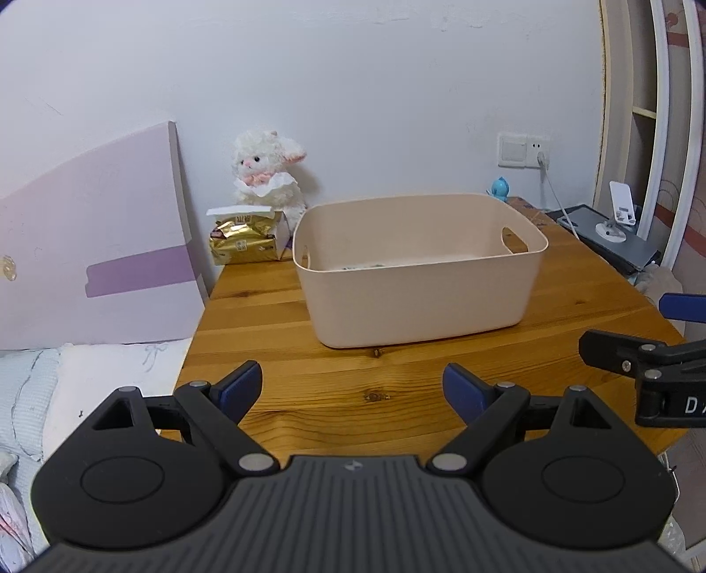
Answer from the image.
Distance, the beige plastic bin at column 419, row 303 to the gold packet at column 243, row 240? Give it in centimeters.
37.5
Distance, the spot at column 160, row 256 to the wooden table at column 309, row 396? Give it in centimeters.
57.9
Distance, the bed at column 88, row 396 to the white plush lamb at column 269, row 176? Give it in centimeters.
73.5
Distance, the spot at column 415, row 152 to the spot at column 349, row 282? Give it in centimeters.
55.1
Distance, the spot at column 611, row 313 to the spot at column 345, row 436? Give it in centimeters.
42.9
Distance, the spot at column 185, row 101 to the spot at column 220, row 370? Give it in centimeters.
62.1
